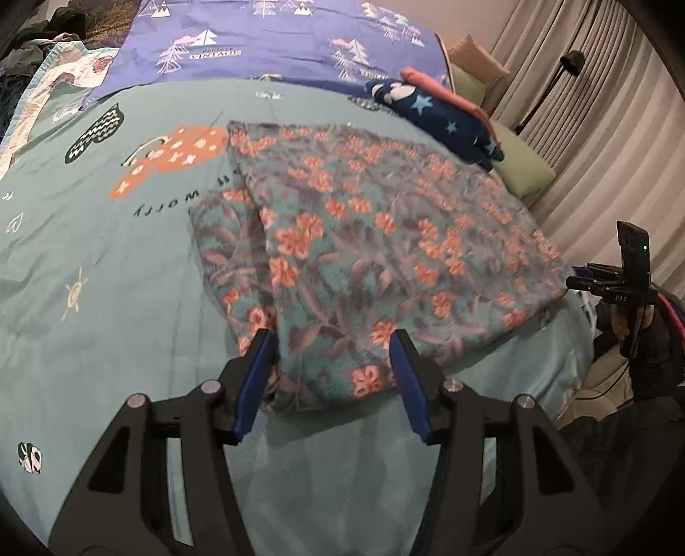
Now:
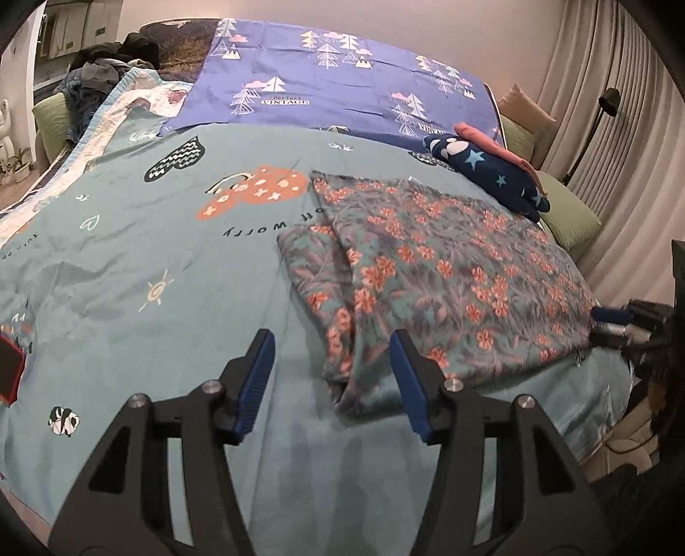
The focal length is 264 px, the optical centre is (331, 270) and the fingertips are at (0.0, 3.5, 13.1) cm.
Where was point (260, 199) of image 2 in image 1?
[174, 165]
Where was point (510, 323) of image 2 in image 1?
[468, 282]
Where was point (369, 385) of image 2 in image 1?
[310, 377]
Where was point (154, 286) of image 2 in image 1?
[72, 289]
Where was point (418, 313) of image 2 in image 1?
[355, 280]
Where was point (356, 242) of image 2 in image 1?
[272, 201]
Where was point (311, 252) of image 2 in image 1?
[224, 228]
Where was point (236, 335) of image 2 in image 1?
[151, 341]
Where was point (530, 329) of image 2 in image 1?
[491, 287]
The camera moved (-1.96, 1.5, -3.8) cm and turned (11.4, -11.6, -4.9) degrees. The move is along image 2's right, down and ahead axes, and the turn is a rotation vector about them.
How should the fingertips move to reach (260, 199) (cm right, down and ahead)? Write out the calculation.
In image 1: (174, 165)
Lens distortion: too large to triangulate
Depth by eye ≈ 31.0 cm
Right of the camera ≈ -8.9 cm
Down from the camera ≈ -8.8 cm
Offset = (right, down, depth) - fingertips = (-8.9, -8.8, 31.0) - (0.0, 3.5, 13.1) = (-8.9, -12.3, 17.9) cm
Would the fingertips close on that exact spot? no
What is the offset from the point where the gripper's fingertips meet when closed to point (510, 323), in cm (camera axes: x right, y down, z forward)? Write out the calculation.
In image 1: (468, 282)
Lens distortion: too large to triangulate
Depth by eye ≈ 20.2 cm
Right of the camera ≈ 16.8 cm
Down from the camera ≈ 5.0 cm
Offset = (right, down, depth) - fingertips = (16.8, 5.0, 20.2) - (0.0, 3.5, 13.1) = (16.8, 1.5, 7.1) cm
Would the fingertips close on that exact spot? no
